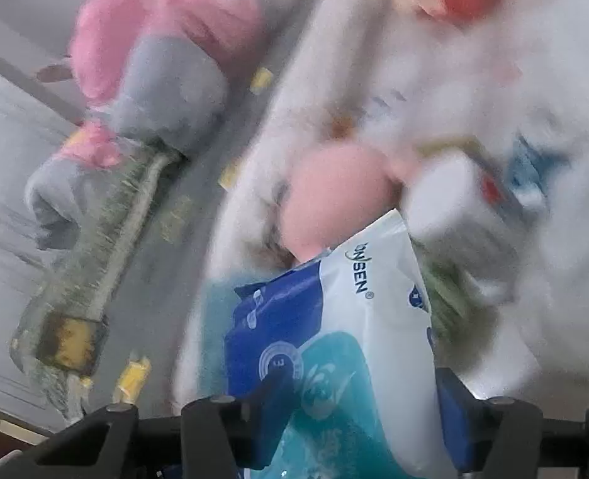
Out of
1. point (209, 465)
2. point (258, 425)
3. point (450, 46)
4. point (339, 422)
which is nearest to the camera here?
point (209, 465)

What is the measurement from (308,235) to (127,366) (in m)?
0.268

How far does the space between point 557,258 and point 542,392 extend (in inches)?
2.88

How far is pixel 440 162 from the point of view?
0.770 ft

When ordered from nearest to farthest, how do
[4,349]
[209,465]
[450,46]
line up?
[209,465], [450,46], [4,349]

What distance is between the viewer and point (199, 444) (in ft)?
0.256

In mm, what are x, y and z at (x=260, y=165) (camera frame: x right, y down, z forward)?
(-32, -68, 432)

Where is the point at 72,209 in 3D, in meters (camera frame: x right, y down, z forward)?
(-0.539, -0.080, 1.053)

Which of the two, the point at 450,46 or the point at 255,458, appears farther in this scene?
the point at 450,46

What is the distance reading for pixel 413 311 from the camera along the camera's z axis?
5.08 inches

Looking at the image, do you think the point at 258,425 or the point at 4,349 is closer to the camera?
the point at 258,425

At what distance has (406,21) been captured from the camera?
0.488 metres

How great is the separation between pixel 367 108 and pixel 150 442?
413 mm

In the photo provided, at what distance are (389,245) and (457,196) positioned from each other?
0.089m

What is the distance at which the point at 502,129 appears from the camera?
0.301 metres

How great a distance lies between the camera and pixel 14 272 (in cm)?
268.0

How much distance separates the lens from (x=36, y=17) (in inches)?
118.52

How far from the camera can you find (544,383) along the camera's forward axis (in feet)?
0.630

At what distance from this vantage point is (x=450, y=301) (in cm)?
23.8

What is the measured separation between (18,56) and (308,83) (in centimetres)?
383.2

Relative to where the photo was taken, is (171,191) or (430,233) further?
(171,191)

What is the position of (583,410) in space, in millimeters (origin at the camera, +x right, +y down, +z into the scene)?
(127, 75, 171)

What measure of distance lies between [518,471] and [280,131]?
411 millimetres
